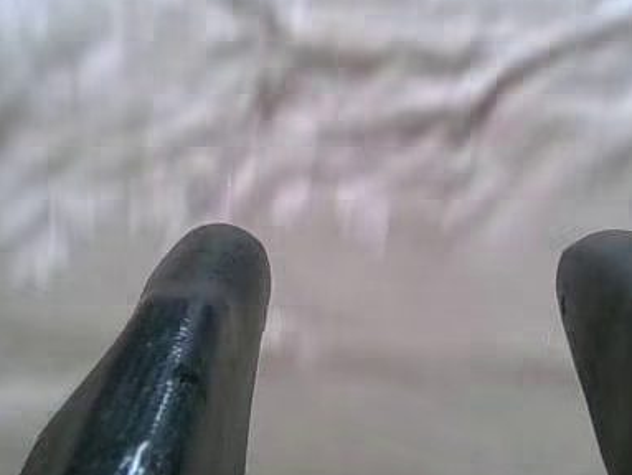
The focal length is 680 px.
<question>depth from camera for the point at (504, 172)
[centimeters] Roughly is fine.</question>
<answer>About 39 cm.</answer>
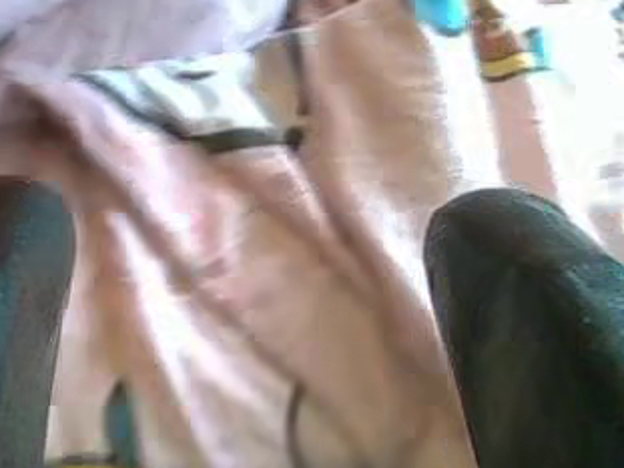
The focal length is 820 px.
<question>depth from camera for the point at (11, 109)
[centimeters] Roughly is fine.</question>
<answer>About 35 cm.</answer>
